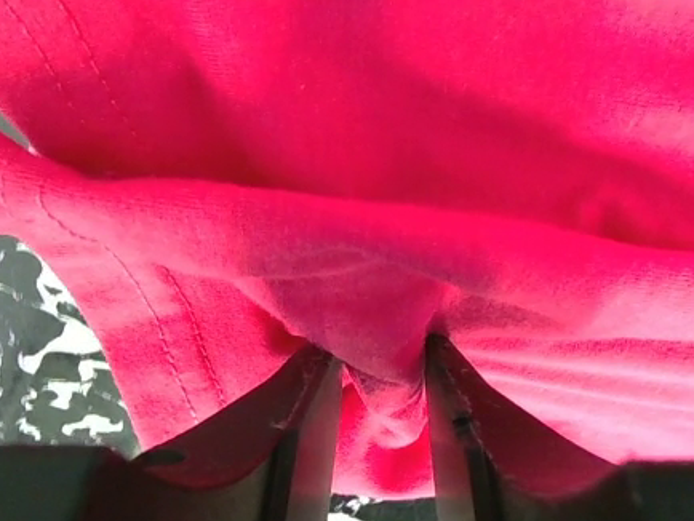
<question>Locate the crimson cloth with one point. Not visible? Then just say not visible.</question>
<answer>(515, 69)</answer>
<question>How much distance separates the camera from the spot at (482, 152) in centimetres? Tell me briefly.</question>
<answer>It's 10.5 cm away.</answer>
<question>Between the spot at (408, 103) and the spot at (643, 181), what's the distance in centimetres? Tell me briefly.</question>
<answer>About 4.3 cm, straight-line.</answer>
